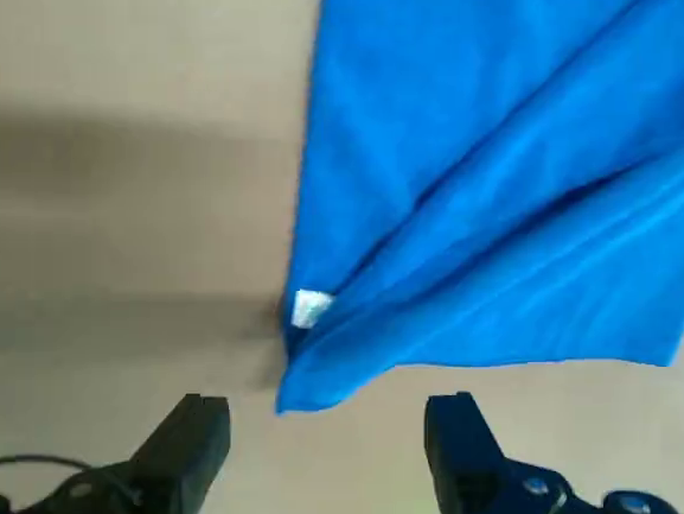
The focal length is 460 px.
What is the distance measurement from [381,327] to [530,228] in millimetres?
115

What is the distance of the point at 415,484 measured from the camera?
1.215 feet

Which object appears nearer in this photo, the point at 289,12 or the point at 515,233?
the point at 289,12

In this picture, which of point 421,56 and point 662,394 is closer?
point 421,56

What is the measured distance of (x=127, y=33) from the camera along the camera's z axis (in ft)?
0.62

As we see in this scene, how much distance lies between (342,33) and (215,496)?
29.2 cm

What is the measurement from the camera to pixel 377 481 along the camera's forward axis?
13.90 inches

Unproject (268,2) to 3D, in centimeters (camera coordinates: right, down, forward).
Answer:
(-3.2, -11.1, 20.1)

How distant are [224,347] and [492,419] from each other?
23.0cm

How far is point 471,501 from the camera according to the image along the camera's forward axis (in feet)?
0.31

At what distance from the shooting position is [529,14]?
0.24 meters

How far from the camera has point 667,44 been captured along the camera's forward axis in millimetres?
269

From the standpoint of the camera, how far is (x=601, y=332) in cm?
36.0

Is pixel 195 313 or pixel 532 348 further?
pixel 532 348

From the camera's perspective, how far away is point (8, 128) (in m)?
0.19

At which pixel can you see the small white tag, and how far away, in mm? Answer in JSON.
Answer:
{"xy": [311, 308], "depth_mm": 267}

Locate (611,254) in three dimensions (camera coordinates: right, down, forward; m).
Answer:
(0.198, -0.002, 0.327)

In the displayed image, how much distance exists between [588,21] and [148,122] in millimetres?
238
